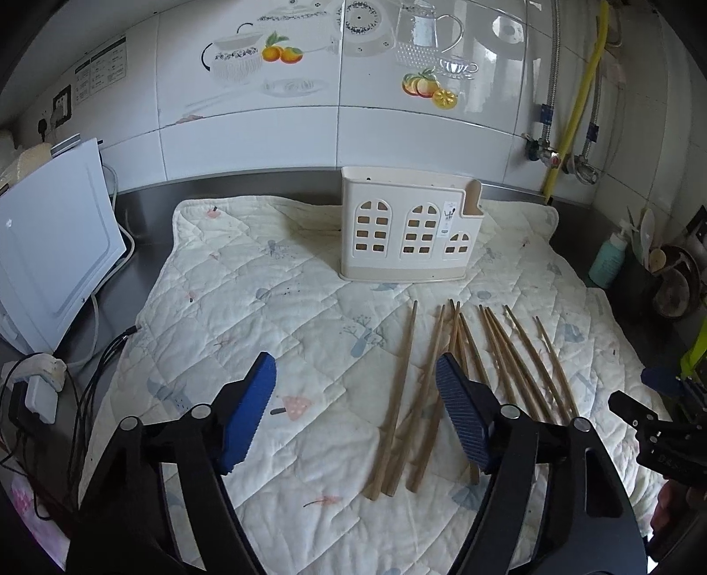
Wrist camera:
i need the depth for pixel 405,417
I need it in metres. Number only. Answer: 0.23
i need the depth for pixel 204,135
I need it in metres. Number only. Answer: 0.36
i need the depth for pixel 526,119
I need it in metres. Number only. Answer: 0.38
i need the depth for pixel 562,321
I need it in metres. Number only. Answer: 0.32
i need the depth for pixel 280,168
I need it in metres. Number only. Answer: 0.42
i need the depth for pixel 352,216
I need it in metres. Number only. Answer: 0.32
